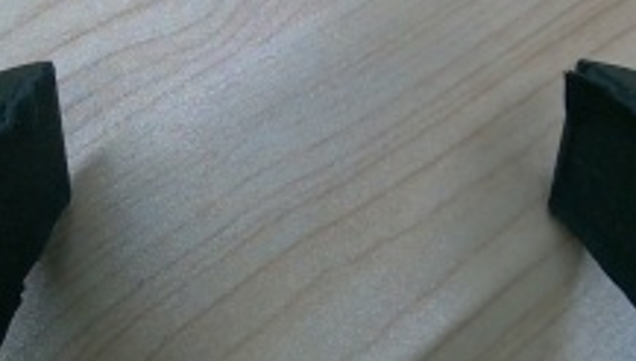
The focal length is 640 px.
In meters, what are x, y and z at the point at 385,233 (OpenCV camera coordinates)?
(0.010, 0.008, 0.103)

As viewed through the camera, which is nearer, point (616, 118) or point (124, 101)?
point (616, 118)

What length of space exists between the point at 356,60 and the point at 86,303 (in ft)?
0.197

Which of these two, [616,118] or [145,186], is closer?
[616,118]

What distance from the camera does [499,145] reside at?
109mm

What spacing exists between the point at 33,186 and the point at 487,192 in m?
0.069

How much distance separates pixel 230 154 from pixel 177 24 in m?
0.027

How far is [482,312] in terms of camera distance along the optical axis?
100 millimetres

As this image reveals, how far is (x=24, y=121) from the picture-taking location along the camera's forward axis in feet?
0.245

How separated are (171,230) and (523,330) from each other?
0.182 feet

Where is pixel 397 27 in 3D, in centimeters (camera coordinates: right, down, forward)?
(1.4, -2.8, 11.5)

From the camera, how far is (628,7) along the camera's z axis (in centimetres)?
11.9

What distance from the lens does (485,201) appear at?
10.6 centimetres

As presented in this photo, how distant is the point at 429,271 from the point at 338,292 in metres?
0.014

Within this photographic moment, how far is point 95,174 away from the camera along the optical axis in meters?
0.102

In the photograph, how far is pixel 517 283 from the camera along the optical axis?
0.102m

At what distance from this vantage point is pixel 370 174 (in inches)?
4.16

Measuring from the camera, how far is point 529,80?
113mm

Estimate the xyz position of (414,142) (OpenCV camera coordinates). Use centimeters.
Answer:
(1.6, -0.7, 10.8)

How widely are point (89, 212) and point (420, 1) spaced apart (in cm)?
6.9

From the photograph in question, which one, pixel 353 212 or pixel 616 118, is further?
pixel 353 212
